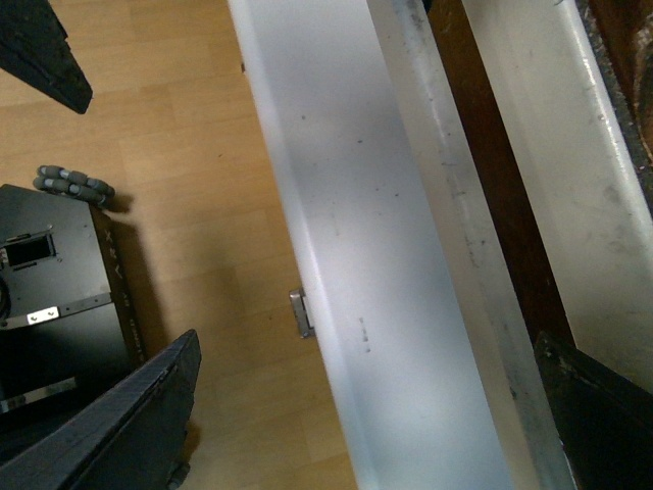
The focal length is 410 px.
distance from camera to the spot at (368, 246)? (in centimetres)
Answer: It's roughly 24.7 centimetres from the lens.
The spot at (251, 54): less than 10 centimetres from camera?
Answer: No
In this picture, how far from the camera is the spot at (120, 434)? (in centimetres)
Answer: Approximately 6.7 centimetres.
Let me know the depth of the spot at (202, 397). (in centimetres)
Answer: Close to 93.2 centimetres.
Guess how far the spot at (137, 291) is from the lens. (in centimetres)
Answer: Looks like 93.8 centimetres.
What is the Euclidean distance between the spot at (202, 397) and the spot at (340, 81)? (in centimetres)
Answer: Looks like 85.9 centimetres.
